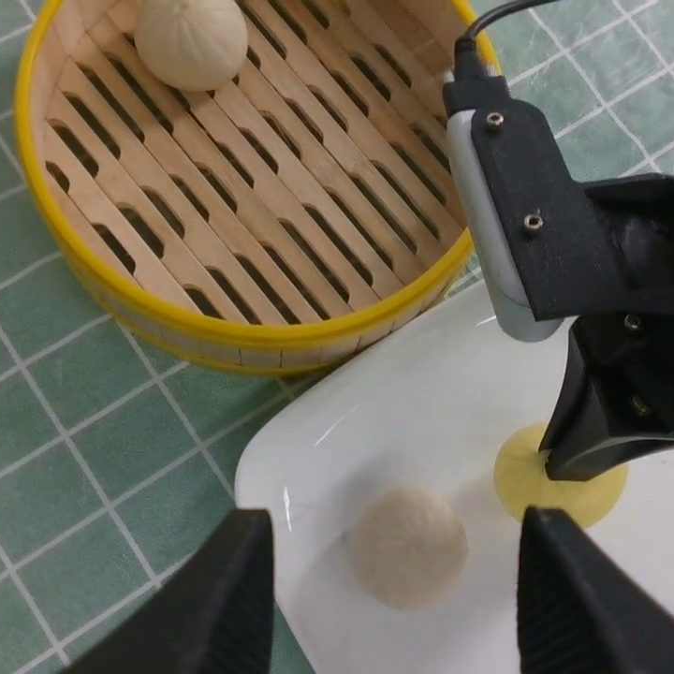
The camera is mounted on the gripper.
[request] Determine the physical width of the off-white bun seen at (x=409, y=549). (in metres) A rough figure will do.
[reply] 0.05 m
